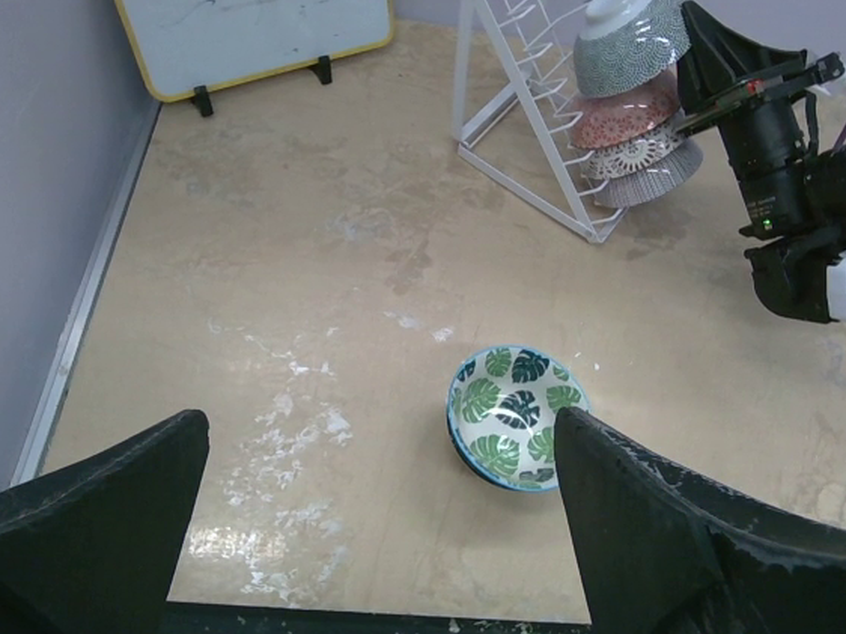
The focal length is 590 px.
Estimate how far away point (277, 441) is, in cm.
50.6
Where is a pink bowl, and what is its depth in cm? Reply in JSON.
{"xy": [613, 119], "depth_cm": 55.4}
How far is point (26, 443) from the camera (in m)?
0.490
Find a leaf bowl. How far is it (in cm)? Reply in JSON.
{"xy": [511, 390], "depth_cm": 52.2}
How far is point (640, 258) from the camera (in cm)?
65.1
